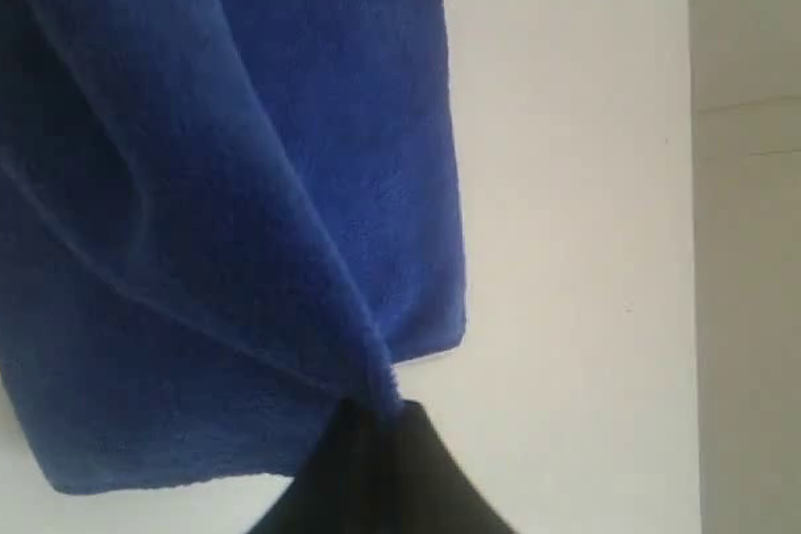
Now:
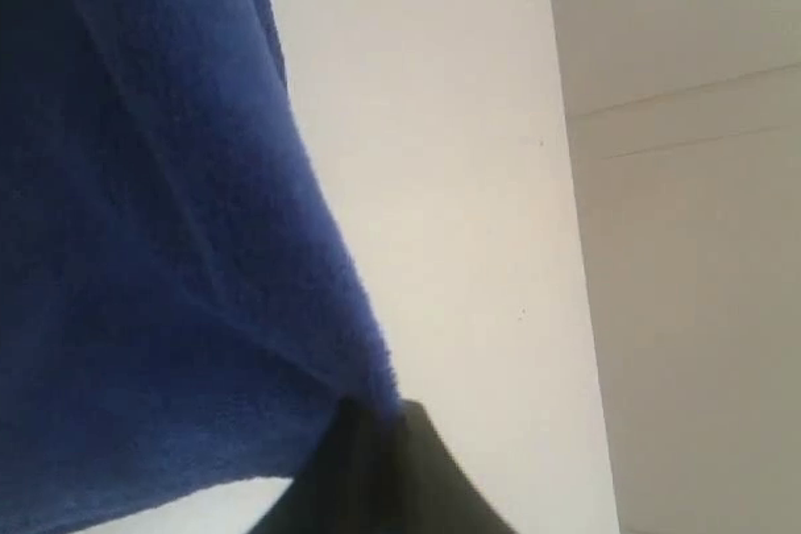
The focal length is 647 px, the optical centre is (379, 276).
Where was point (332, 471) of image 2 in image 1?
on the gripper
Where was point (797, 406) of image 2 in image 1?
out of view
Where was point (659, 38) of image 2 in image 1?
[786, 43]
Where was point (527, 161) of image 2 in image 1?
[652, 160]
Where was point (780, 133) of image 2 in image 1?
out of view
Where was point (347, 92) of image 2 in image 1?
[497, 88]
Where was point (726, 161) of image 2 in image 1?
out of view
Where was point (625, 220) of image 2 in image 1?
[731, 226]
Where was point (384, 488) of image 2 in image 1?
on the gripper
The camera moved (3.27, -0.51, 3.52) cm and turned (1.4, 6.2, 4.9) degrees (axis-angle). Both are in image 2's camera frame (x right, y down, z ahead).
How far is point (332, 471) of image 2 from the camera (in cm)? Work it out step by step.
Same point in image 1: it moves with the camera, so can't triangulate
Depth by eye ≈ 8.9 cm
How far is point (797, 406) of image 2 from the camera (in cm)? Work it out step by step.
Same point in image 1: out of view, so can't triangulate
Depth by eye ≈ 76.1 cm
